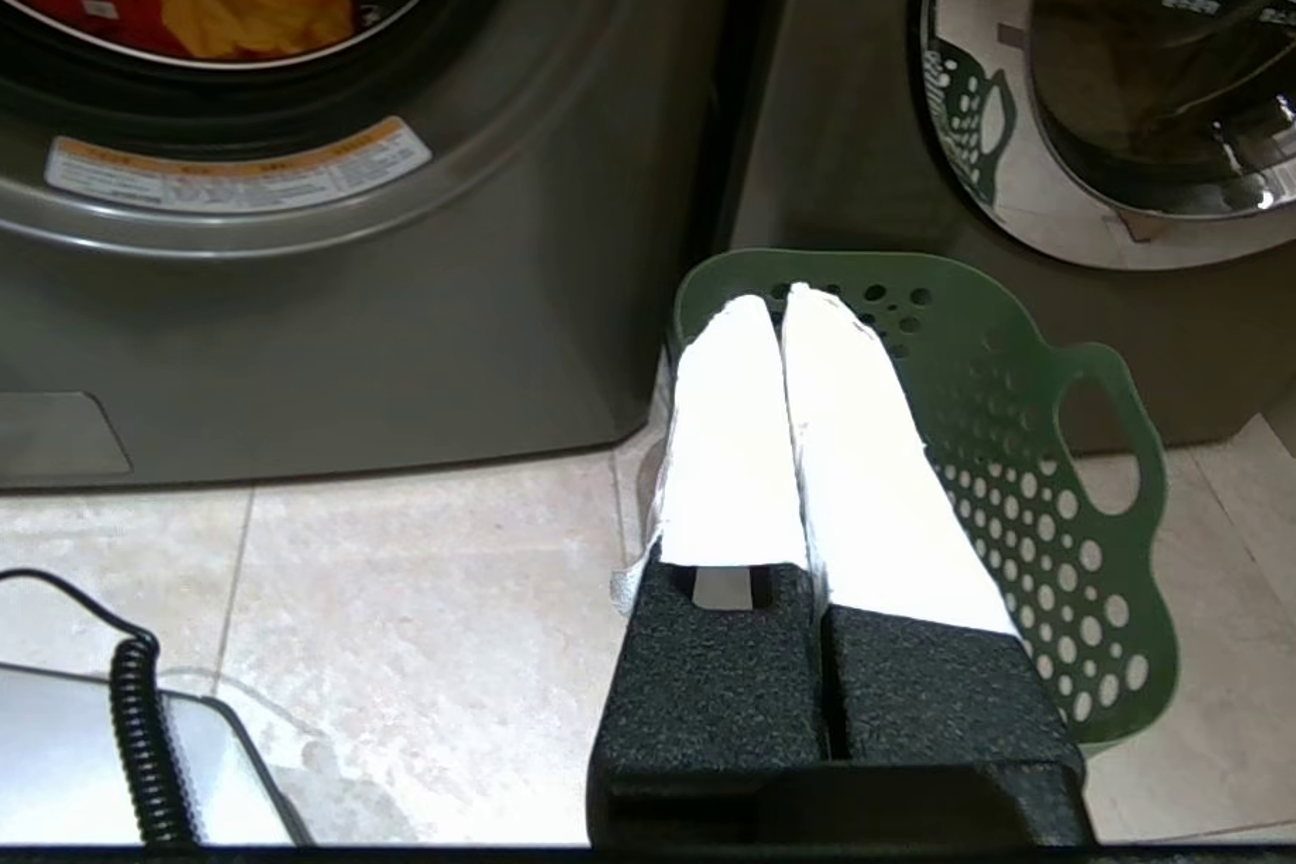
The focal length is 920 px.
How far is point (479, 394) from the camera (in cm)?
81.2
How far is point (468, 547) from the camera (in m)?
0.834
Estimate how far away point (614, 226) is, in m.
0.711
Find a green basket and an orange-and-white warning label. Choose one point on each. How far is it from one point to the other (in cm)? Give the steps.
Green basket: at (1066, 551), depth ≈ 62.8 cm
Orange-and-white warning label: at (312, 177), depth ≈ 63.5 cm
Gap across the image ≈ 57.9 cm
Depth gap = 63.5 - 62.8 = 0.7 cm
Straight-line distance = √(gap across the image² + depth gap²) = √(57.9² + 0.7²) = 57.9 cm
